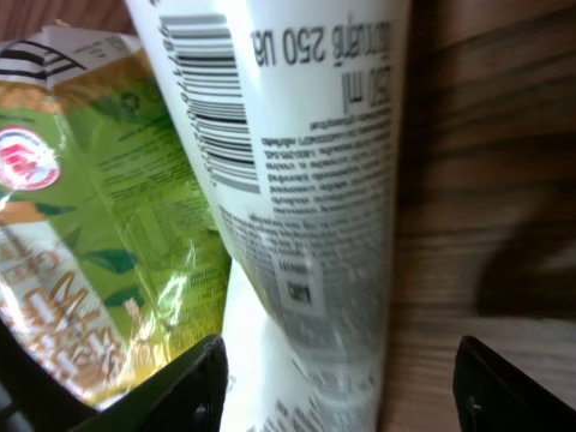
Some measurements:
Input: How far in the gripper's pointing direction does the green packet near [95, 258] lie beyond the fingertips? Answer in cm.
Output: Roughly 2.5 centimeters.
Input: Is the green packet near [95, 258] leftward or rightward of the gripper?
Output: Hmm, left.
